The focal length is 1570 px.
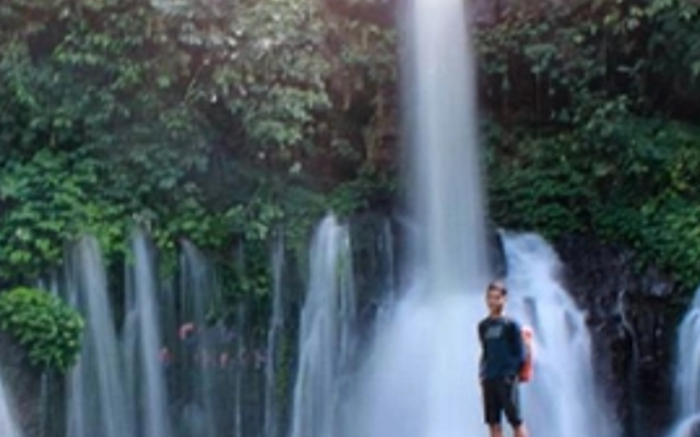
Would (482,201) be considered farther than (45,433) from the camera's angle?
Yes

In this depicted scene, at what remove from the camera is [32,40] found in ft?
64.2

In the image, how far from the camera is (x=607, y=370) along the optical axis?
17.4 meters

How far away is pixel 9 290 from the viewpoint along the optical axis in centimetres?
1698

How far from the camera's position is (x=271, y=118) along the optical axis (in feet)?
62.3

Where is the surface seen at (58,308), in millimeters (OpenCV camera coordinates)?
(-3157, 973, 16785)

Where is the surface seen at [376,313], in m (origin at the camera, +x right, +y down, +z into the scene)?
(0.30, 1.10, 18.22)

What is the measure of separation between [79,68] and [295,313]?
13.6 feet

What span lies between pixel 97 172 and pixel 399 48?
457 centimetres

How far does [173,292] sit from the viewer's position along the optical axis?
17.8m

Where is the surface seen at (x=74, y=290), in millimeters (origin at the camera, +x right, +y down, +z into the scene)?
(-3073, 797, 17284)

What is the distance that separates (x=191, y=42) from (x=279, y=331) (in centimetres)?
375

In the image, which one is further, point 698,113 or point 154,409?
point 698,113

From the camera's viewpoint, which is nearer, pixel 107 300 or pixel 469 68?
pixel 107 300

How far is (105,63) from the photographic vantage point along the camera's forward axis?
62.5 feet

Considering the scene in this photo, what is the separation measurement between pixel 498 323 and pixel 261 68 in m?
8.07

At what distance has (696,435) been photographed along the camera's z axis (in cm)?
1649

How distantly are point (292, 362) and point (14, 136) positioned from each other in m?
4.38

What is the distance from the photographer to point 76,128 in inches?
740

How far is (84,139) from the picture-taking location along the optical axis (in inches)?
738

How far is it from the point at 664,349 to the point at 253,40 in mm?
6067
